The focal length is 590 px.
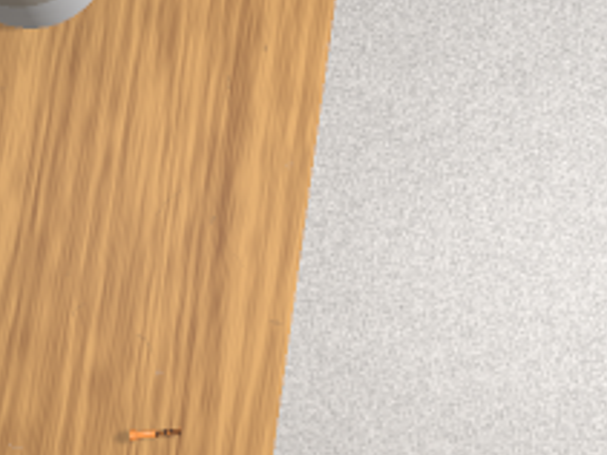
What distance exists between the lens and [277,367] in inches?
9.21

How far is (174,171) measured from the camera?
24.6 cm

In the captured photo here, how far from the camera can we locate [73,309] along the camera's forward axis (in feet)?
0.746

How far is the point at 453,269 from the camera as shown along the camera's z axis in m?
0.932

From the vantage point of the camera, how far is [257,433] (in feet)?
0.744

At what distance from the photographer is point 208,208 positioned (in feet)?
0.802
